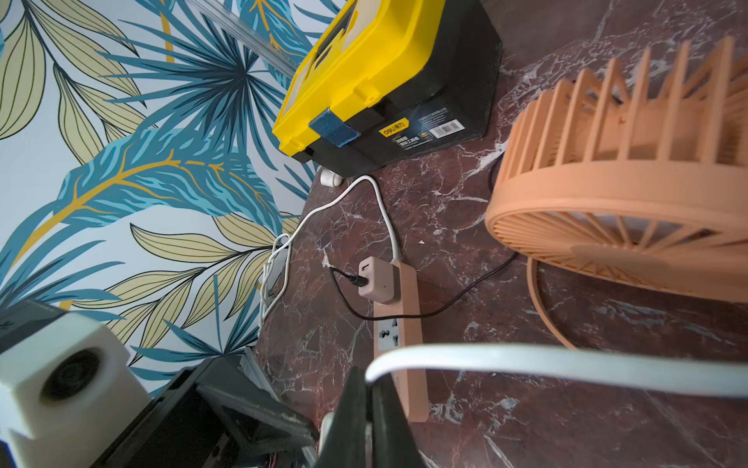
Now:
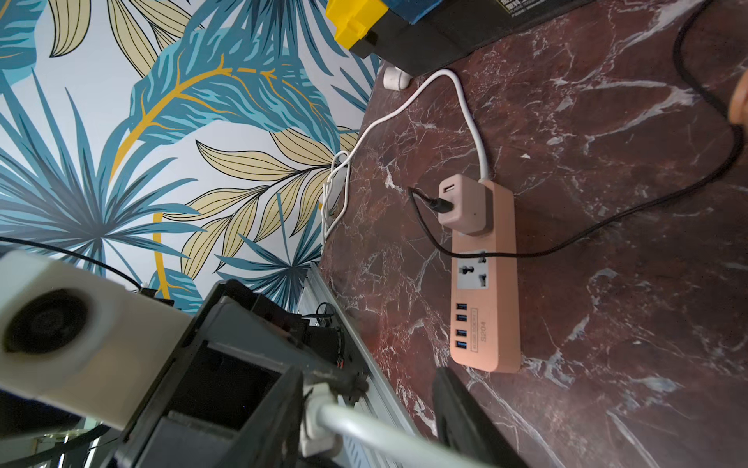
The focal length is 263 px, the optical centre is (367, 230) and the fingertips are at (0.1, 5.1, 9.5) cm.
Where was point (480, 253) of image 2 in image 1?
[391, 315]
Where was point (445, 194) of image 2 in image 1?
[363, 271]
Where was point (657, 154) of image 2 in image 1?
[489, 243]
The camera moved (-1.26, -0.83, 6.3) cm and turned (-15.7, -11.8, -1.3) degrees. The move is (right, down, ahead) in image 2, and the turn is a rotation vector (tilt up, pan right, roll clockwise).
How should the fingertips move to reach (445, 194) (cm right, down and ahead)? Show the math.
In image 1: (363, 271)
Lens distortion: small
Corrected for the turn = (363, 271) rotated by (15.7, 11.8, 1.3) degrees = (418, 199)
Shift in x = 418 - 445 = -27 px
Pixels from centre = 418 - 367 = 51 px
Depth = (focal length * move right - pixels from centre * move ahead) / shift = (263 * (-1.26) - 51 * 6.3) / (-27) = (-331.38 - 321.3) / (-27) = -652.68 / (-27) = 24.2 cm
Right of the camera ≈ 7.1 cm
Down from the camera ≈ -3.1 cm
Offset = (right, down, depth) - fingertips = (7.1, -3.1, 24.2) - (0.1, 5.1, 9.5) = (7.0, -8.2, 14.7) cm
Would the fingertips close on that exact spot? no
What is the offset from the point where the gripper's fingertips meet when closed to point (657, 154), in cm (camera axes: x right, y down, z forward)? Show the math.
In image 1: (489, 243)
Lens distortion: small
Corrected for the turn = (489, 243) rotated by (15.7, 11.8, 1.3) degrees = (568, 170)
Shift in x = 568 - 657 = -89 px
Pixels from centre = 568 - 367 = 201 px
Depth = (focal length * move right - pixels from centre * move ahead) / shift = (263 * (-1.26) - 201 * 6.3) / (-89) = (-331.38 - 1266.3) / (-89) = -1597.68 / (-89) = 18.0 cm
Right of the camera ≈ 19.9 cm
Down from the camera ≈ -4.8 cm
Offset = (right, down, depth) - fingertips = (19.9, -4.8, 18.0) - (0.1, 5.1, 9.5) = (19.8, -9.9, 8.5) cm
Would the fingertips close on that exact spot? no
